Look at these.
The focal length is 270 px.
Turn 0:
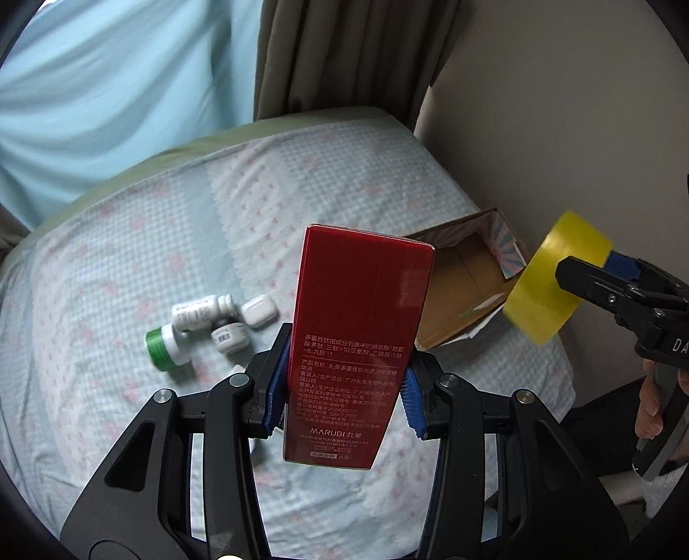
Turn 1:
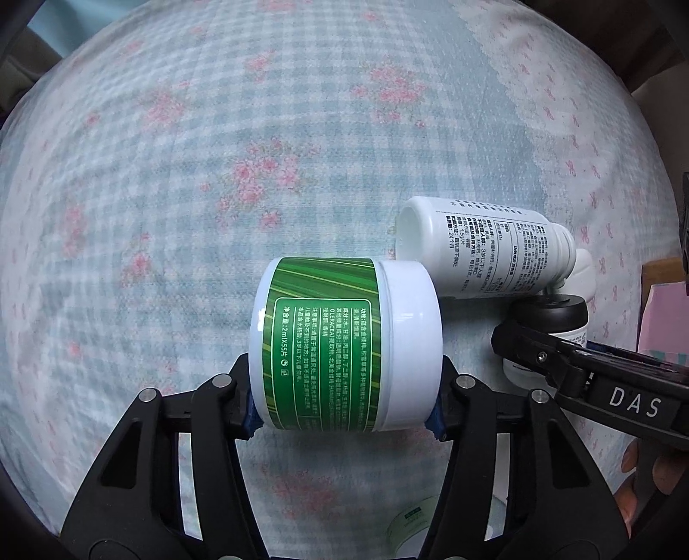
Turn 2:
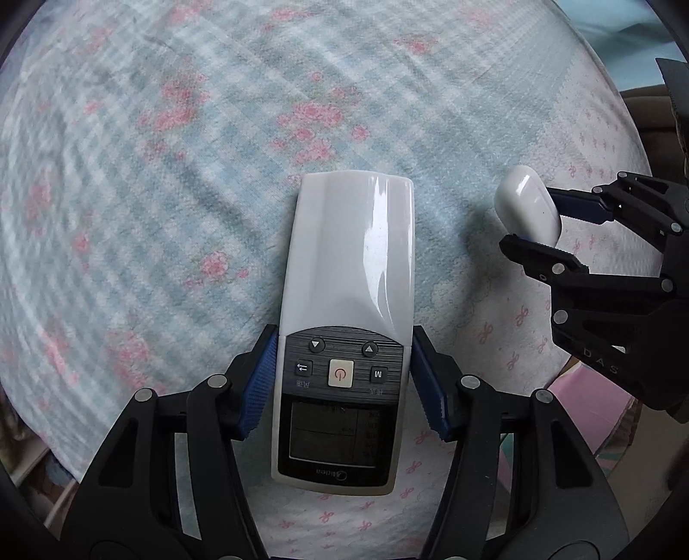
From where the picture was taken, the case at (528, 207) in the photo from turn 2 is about 4.6 inches away.
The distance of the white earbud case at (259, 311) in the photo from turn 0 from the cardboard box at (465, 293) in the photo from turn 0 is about 15.5 inches.
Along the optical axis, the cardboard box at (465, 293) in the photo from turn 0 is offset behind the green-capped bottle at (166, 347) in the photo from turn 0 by 7.2 inches.
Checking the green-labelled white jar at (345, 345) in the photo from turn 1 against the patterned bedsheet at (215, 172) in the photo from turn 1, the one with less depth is the green-labelled white jar.
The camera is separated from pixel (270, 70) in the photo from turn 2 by 4.9 inches.
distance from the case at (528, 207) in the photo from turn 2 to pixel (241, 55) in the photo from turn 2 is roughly 7.5 inches
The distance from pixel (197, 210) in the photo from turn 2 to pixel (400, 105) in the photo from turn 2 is 5.2 inches.
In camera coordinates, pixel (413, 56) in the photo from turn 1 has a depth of 5.6 inches.
